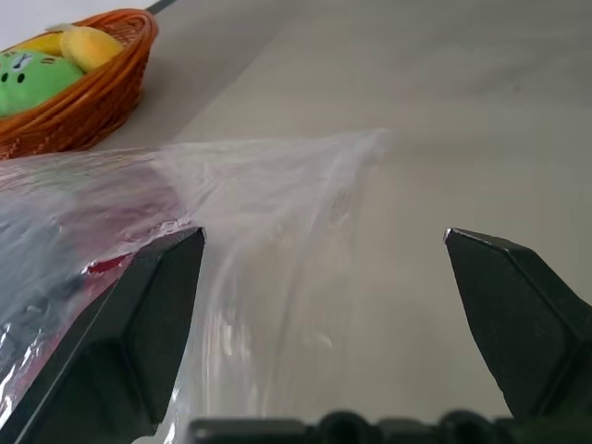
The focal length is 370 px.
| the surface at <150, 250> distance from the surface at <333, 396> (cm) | 8.6 |
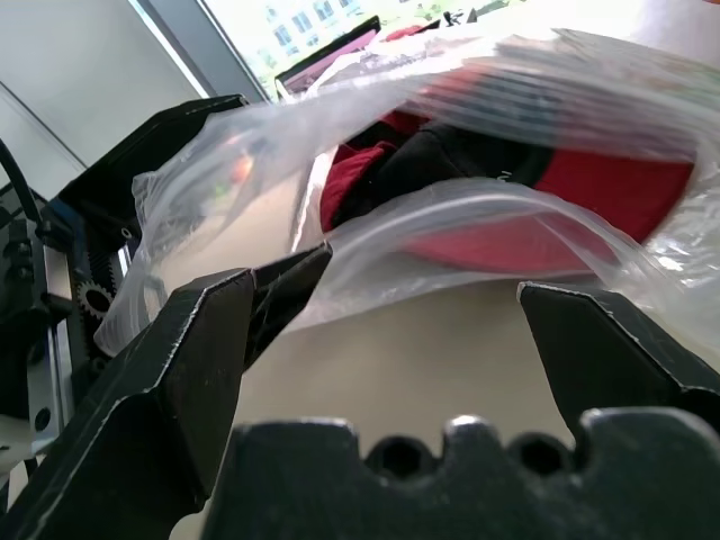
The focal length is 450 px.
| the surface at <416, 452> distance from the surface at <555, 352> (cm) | 4.9 |
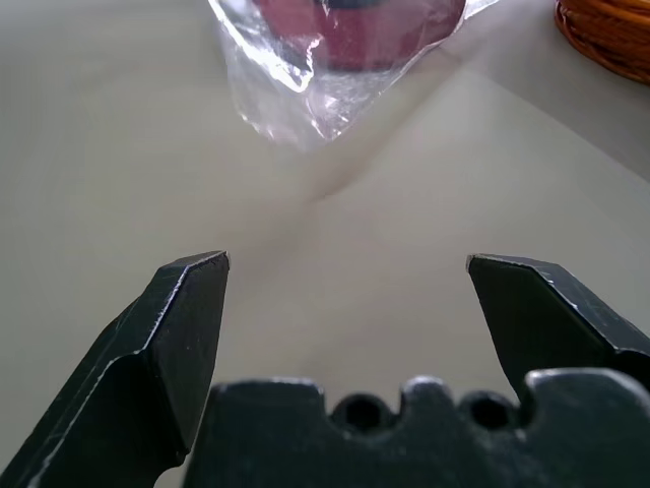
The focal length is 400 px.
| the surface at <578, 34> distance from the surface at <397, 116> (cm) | 16.8 |
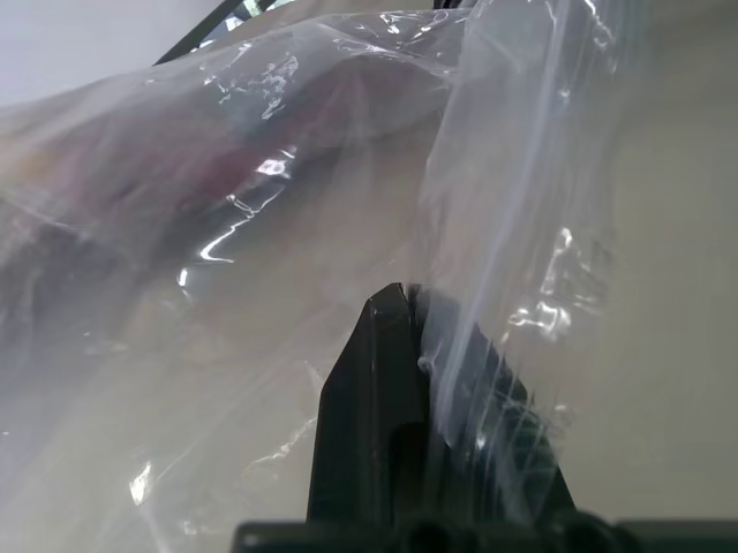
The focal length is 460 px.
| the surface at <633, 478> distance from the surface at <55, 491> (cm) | 16.5 |
